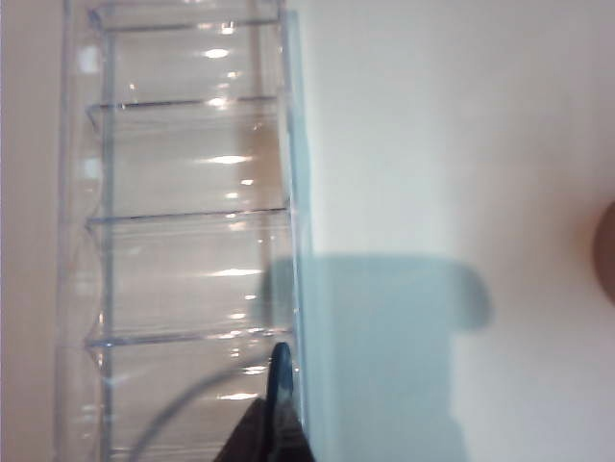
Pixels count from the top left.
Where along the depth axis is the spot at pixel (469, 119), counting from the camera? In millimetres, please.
169
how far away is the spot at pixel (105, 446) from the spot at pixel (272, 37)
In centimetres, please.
16.0
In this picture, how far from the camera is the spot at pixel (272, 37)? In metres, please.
0.171
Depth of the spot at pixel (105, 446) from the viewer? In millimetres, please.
150
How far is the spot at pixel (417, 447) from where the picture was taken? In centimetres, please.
15.2
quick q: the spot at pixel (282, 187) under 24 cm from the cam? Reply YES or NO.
YES
